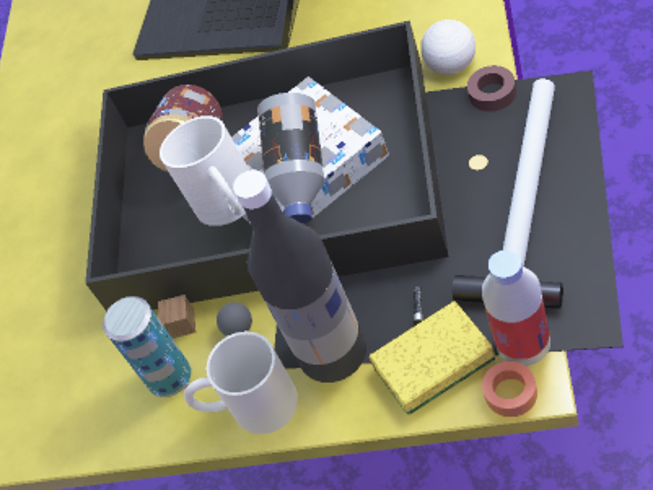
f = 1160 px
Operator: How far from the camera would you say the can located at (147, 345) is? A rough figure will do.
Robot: 119 centimeters.
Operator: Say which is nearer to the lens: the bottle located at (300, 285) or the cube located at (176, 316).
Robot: The bottle.
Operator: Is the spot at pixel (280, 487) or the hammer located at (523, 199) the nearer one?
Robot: The hammer located at (523, 199).
